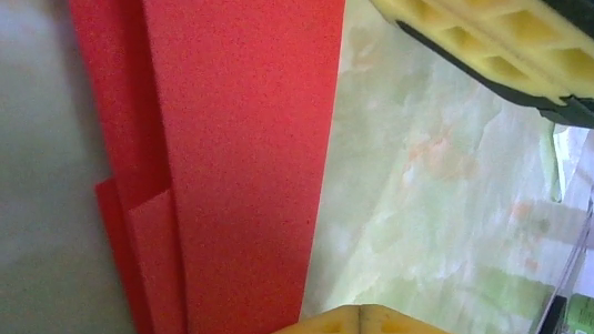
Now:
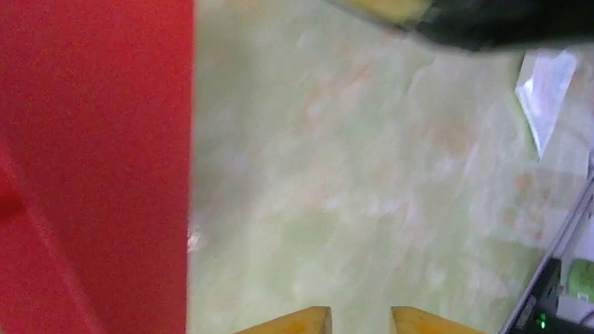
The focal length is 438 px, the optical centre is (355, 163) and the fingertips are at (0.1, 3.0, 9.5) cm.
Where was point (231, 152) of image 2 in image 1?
[339, 231]
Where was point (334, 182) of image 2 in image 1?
[415, 250]
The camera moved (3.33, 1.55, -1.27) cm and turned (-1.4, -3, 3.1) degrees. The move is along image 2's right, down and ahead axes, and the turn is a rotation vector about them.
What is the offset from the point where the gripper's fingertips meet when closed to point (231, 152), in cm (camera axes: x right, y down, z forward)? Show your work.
Match in image 1: (339, 231)
Lens distortion: small
Corrected for the turn = (339, 231) rotated by (1.4, 3, -3.1) degrees = (365, 220)
Parallax in x = 365 - 231 = 134 px
Pixels from centre = 365 - 355 = 10 px
Depth = (focal length · move right - pixels from centre · move ahead) / parallax = (438 · 3.33 - 10 · (-1.27)) / 134 = (1458.54 - (-12.7)) / 134 = 1471.24 / 134 = 11.0 cm
Right of the camera = (x - centre x) · depth / focal length = (231 - 355) · 11.0 / 438 = -3.1 cm
Down from the camera = (y - centre y) · depth / focal length = (152 - 163) · 11.0 / 438 = -0.3 cm
From the fingertips = (right, down, depth) - fingertips = (-3.1, -0.3, 11.0) - (0.1, 3.0, 9.5) = (-3.2, -3.3, 1.5) cm
Between the fingers? no
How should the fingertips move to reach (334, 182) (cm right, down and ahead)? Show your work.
Match in image 1: (415, 250)
Lens distortion: small
Corrected for the turn = (415, 250) rotated by (1.4, 3, -3.1) degrees = (443, 236)
Parallax in x = 443 - 334 = 109 px
Pixels from centre = 443 - 355 = 88 px
Depth = (focal length · move right - pixels from centre · move ahead) / parallax = (438 · 3.33 - 88 · (-1.27)) / 109 = (1458.54 - (-111.76)) / 109 = 1570.3 / 109 = 14.4 cm
Right of the camera = (x - centre x) · depth / focal length = (334 - 355) · 14.4 / 438 = -0.7 cm
Down from the camera = (y - centre y) · depth / focal length = (182 - 163) · 14.4 / 438 = 0.6 cm
From the fingertips = (right, down, depth) - fingertips = (-0.7, 0.6, 14.4) - (0.1, 3.0, 9.5) = (-0.8, -2.4, 4.9) cm
Between the fingers? no
